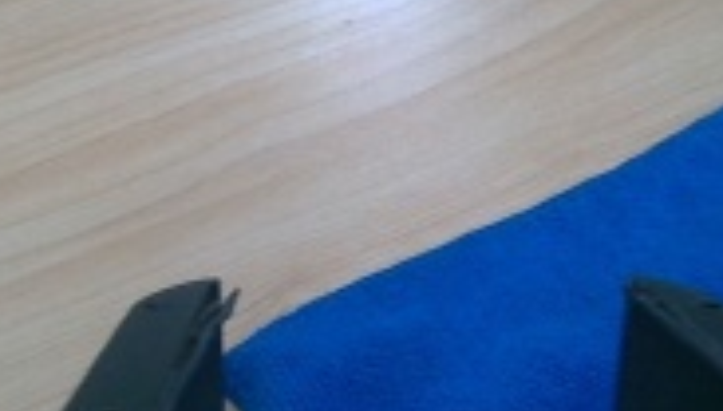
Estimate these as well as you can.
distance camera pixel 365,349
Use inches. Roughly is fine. 8
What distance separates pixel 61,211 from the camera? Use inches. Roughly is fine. 9
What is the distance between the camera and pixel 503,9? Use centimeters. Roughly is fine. 30
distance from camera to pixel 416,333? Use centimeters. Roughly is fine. 21
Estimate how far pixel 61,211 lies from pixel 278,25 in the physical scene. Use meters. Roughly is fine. 0.10
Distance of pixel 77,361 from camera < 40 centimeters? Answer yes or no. yes
